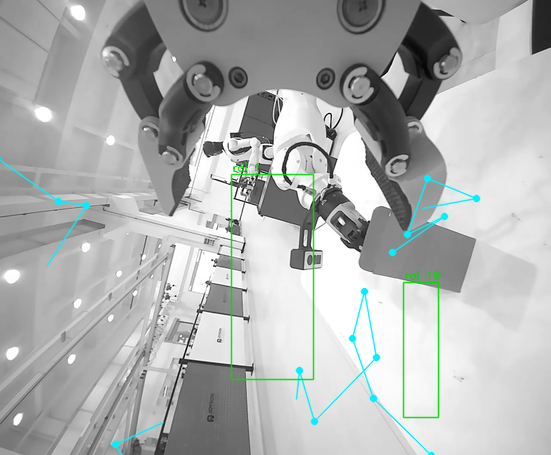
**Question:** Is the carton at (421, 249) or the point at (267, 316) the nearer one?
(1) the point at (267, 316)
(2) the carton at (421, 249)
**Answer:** 2

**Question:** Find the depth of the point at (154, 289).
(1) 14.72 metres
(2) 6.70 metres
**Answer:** 2

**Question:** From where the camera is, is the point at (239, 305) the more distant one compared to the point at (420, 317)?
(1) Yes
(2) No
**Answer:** 1

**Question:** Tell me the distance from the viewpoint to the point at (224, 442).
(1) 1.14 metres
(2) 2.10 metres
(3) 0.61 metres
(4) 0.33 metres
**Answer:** 2

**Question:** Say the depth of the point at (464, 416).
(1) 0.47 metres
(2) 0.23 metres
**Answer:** 2

